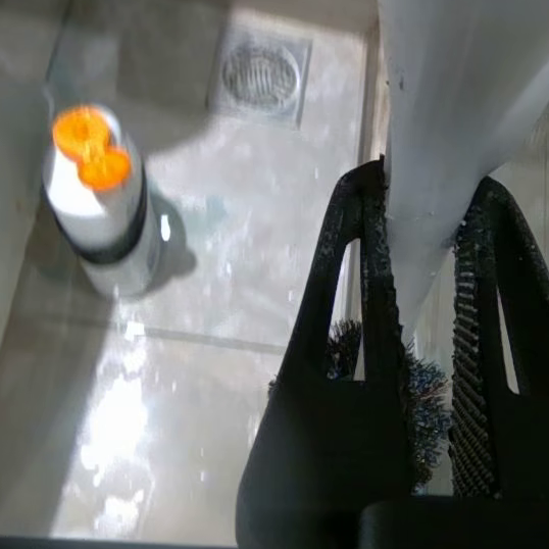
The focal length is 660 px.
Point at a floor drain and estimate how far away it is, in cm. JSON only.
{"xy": [257, 85], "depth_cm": 70.7}
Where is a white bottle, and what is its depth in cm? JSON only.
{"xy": [94, 177], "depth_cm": 36.9}
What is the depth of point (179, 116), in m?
0.676
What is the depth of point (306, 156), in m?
0.693
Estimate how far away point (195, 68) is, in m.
0.697
